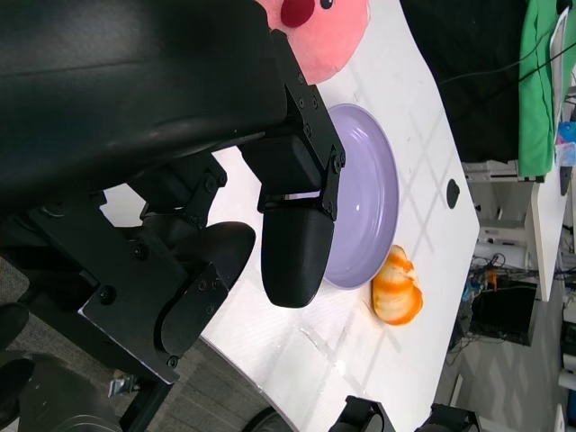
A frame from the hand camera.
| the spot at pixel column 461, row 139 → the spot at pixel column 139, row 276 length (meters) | 1.046 |
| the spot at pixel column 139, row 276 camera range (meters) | 0.085 |
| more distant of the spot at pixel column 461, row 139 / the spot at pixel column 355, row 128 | spot at pixel column 461, row 139 |
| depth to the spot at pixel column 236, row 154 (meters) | 0.299 |
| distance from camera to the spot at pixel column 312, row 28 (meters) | 0.229 |
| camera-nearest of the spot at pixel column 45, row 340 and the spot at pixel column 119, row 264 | spot at pixel column 119, row 264 |
